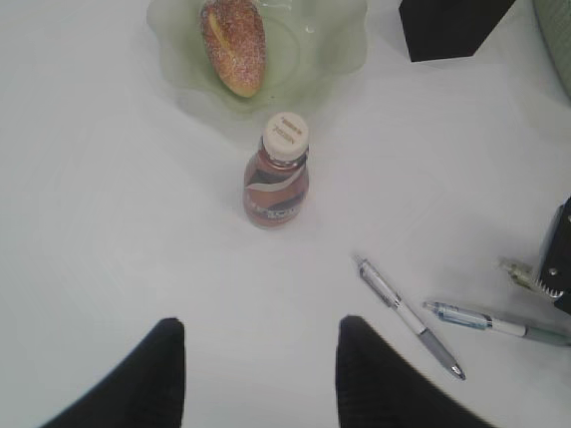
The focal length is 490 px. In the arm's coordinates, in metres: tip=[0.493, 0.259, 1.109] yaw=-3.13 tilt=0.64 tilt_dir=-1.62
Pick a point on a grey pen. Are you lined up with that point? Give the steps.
Grey pen: pixel (393, 299)
Spot straight below the gripper: (239, 358)
Offset right in the image ≈ 0.144 m
Offset up in the image ≈ 0.055 m
Image right, in the arm's axes = (cos(yaw), sin(yaw)) = (cos(-3.13), sin(-3.13)) = (-1.000, -0.012)
Image up, in the arm's axes = (-sin(yaw), cos(yaw)) = (0.012, -1.000)
Move = offset right * image right + offset up * image up = 0.144 * (-1.000, -0.012) + 0.055 * (0.012, -1.000) = (-0.143, -0.057) m
New position = tip + move = (0.493, 0.259) + (-0.143, -0.057) = (0.350, 0.202) m
Distance to move = sqrt((-0.143)^2 + (-0.057)^2) = 0.154 m
Lined up (within 0.02 m)? 0.154 >= 0.02, so no
